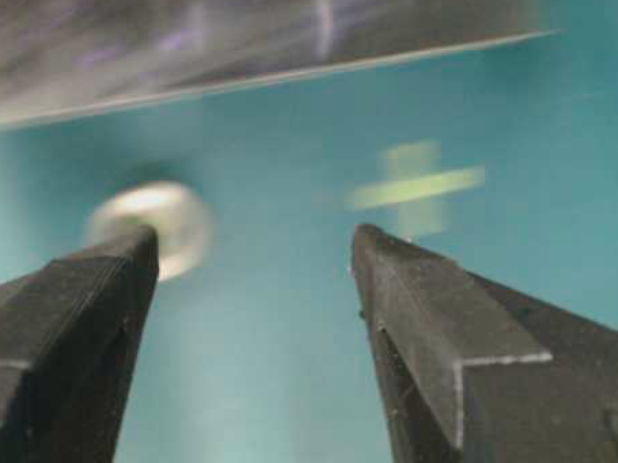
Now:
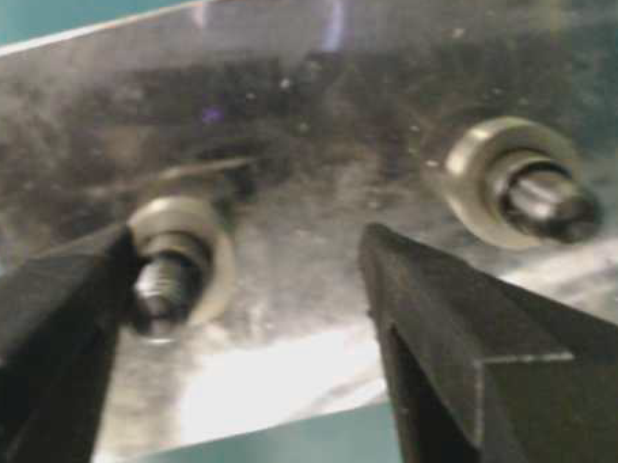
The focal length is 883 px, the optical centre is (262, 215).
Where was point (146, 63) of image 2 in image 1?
out of view
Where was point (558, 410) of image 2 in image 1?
on the gripper
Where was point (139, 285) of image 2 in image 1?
moved
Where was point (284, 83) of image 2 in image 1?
out of view
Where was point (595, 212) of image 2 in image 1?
moved
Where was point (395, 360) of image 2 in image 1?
on the gripper
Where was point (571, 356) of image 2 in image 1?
on the gripper
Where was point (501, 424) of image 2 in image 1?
on the gripper
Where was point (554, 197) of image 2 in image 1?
out of view
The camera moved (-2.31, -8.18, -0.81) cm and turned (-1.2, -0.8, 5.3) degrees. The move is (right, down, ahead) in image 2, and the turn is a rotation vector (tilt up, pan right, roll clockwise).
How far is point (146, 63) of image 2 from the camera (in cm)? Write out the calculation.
Same point in image 1: out of view, so can't triangulate
Estimated depth ≈ 19.1 cm
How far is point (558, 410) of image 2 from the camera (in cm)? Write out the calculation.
Same point in image 1: it moves with the camera, so can't triangulate
Estimated depth ≈ 8.1 cm
